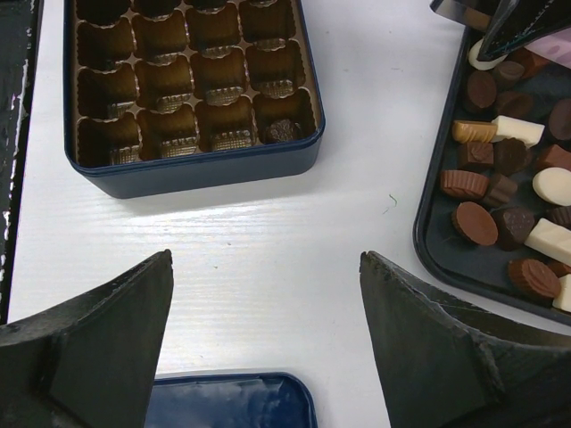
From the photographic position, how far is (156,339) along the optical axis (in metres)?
0.124

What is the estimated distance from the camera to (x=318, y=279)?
30.0cm

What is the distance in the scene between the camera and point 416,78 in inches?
13.67

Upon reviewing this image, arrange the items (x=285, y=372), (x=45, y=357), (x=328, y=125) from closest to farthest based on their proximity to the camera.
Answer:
(x=45, y=357)
(x=285, y=372)
(x=328, y=125)

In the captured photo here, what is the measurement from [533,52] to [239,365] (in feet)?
1.120

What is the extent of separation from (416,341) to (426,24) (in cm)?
35.3

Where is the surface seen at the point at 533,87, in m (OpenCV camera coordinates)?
(0.217, -0.111, 0.346)

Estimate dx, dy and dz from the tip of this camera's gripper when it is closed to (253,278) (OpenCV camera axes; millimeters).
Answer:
(-17, 33, 149)

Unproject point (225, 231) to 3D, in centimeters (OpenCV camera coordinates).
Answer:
(-4.8, 1.4, 30.7)

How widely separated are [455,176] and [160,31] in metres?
0.267

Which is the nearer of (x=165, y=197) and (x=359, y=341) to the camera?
(x=359, y=341)

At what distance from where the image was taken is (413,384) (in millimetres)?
95

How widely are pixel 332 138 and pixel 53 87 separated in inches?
9.99

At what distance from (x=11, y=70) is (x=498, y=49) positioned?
41.9cm

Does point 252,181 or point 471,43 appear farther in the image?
point 471,43

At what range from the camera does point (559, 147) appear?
12.43 inches

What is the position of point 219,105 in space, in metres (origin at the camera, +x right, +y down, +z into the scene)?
(-0.051, -0.082, 0.291)

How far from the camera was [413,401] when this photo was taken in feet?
0.314

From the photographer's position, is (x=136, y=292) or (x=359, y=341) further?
(x=359, y=341)

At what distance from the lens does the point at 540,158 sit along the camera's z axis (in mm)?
321

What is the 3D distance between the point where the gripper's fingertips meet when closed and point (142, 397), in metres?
0.063

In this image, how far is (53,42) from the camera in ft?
1.143

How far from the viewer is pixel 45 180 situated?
0.314m

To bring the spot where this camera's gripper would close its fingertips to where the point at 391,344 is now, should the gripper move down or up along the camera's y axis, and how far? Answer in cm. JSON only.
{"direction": "down", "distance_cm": 2.1}

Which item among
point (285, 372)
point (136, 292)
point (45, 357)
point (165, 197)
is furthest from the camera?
point (165, 197)

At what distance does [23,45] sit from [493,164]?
42.9cm

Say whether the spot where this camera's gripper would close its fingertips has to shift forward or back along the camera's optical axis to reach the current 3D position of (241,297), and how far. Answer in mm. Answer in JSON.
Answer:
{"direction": "forward", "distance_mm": 145}
